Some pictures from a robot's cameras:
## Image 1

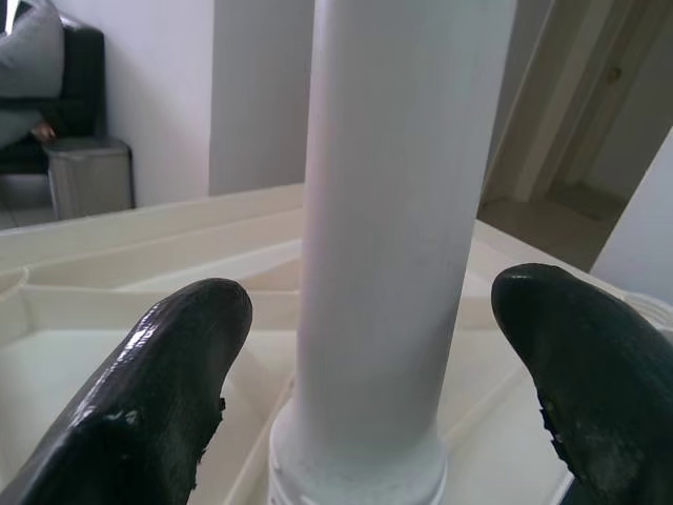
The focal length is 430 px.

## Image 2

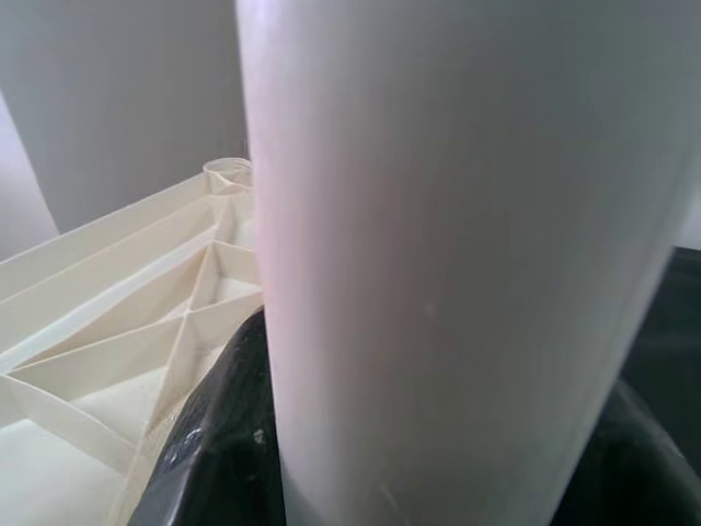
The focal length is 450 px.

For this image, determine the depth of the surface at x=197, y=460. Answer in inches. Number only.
2.2
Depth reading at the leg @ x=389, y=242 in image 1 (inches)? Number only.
3.2
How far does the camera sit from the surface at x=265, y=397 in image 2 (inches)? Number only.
2.4
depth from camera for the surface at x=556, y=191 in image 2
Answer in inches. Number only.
1.8
